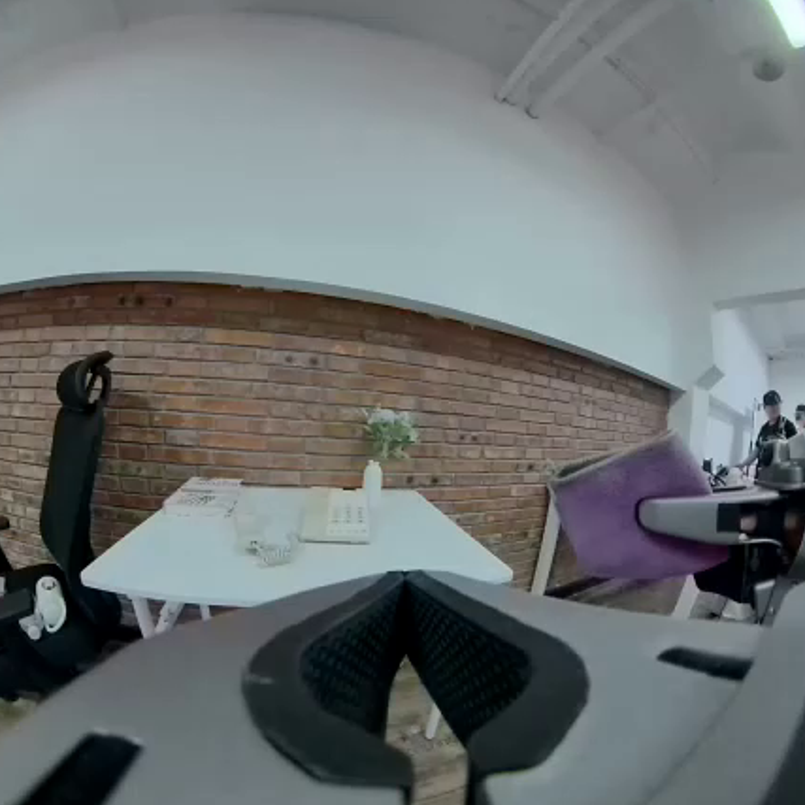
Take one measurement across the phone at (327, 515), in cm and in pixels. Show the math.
Actual size ≈ 15.3 cm
Edge pixels: (304, 515), (368, 515)
Apparent size = 368 − 304 = 64 px
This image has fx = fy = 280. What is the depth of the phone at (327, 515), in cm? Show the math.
Distance from the camera = focal length × actual size ÷ apparent size = 280 × 15.3 ÷ 64 = 66.9 cm
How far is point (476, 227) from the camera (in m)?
0.94
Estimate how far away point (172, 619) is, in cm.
56.9
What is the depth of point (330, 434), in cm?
99.1
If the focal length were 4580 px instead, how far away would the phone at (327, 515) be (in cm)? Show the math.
Distance from the camera = focal length × actual size ÷ apparent size = 4580 × 15.3 ÷ 64 = 1094.9 cm
